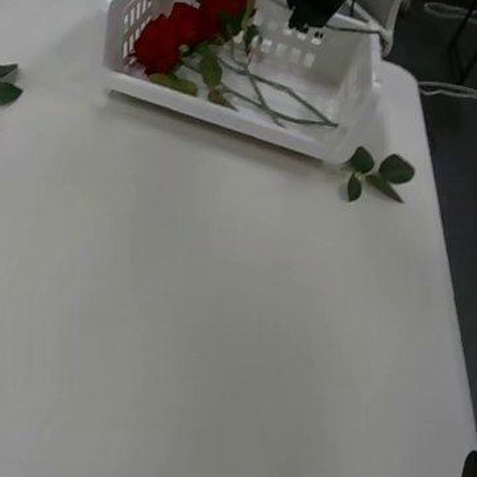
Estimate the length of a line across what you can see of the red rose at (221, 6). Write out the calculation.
Physical size ≈ 6.9 cm
Edges: (200, 2), (244, 11)
Apparent size = √((244 − 200)² + (11 − 2)²) = 45 px
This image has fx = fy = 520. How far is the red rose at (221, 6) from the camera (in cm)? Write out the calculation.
Depth = focal length × physical size ÷ apparent size = 520 × 6.9 ÷ 45 = 79.7 cm
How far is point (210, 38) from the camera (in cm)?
79.9
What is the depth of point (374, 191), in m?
0.69
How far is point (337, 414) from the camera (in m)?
0.44
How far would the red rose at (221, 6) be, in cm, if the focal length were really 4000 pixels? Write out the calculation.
Depth = focal length × physical size ÷ apparent size = 4000 × 6.9 ÷ 45 = 613.3 cm
